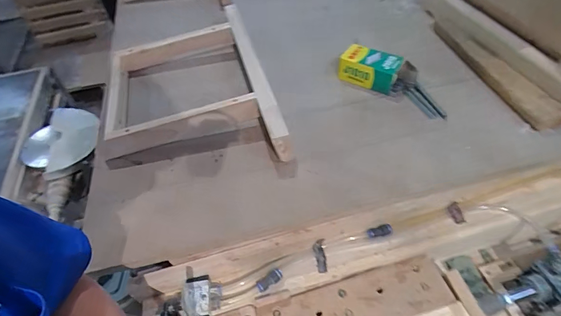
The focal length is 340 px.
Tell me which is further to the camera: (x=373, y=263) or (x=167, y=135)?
(x=167, y=135)

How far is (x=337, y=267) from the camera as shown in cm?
52.9

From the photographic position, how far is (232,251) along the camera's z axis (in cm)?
50.6

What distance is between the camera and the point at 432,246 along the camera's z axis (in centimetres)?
54.7

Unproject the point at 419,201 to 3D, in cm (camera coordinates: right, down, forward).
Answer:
(22.3, 7.0, 54.8)

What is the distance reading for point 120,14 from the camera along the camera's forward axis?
3.264 feet

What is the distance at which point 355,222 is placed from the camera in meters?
0.544

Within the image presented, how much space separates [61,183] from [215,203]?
74.0cm

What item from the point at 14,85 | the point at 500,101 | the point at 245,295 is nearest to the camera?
the point at 245,295

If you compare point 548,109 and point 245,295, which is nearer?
point 245,295

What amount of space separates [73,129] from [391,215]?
944mm

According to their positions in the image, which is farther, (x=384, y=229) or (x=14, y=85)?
(x=14, y=85)

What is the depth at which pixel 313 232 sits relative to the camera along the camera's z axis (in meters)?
0.532

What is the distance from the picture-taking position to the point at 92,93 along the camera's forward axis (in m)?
2.169

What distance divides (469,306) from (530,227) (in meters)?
0.229

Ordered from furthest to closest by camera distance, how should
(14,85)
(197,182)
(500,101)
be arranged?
(14,85) > (500,101) > (197,182)

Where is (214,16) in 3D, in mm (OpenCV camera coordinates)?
(-175, -373, 901)

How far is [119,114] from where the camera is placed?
0.631 metres

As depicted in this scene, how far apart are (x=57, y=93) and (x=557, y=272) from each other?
1.581 meters

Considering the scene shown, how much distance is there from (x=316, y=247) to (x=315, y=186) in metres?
0.098

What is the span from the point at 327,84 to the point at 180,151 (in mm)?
367

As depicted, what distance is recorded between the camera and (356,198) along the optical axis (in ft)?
1.765

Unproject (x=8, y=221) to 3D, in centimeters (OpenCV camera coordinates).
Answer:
(-24.5, 5.7, 30.6)
